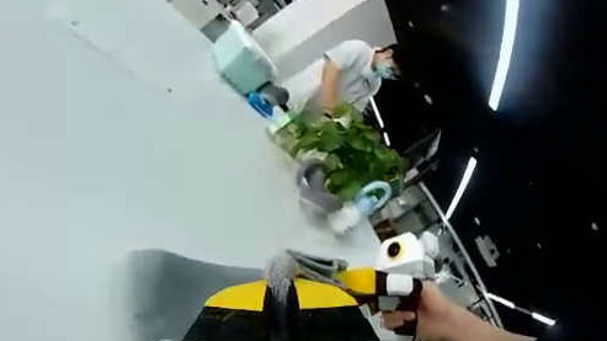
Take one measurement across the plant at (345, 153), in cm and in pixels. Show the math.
Real size ≈ 18.6 cm
Edge pixels: (326, 173), (371, 128)
Apparent size = √((371 - 326)² + (173 - 128)²) = 64 px
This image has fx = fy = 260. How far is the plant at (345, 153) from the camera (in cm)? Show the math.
Distance from the camera = focal length · real size / apparent size = 260 · 18.6 / 64 = 75.6 cm
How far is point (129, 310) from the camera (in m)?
0.134
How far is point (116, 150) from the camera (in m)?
0.217
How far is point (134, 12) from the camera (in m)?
0.426
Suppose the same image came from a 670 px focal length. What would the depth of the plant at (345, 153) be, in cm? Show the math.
Distance from the camera = focal length · real size / apparent size = 670 · 18.6 / 64 = 194.7 cm
